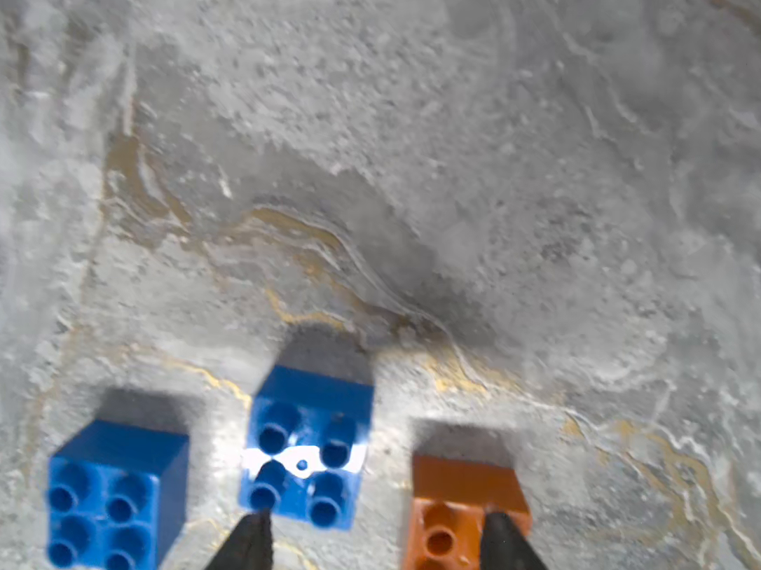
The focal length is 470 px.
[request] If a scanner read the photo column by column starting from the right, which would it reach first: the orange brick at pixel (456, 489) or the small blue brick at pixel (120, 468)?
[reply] The orange brick
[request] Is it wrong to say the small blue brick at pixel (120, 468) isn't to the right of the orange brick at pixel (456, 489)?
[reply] No
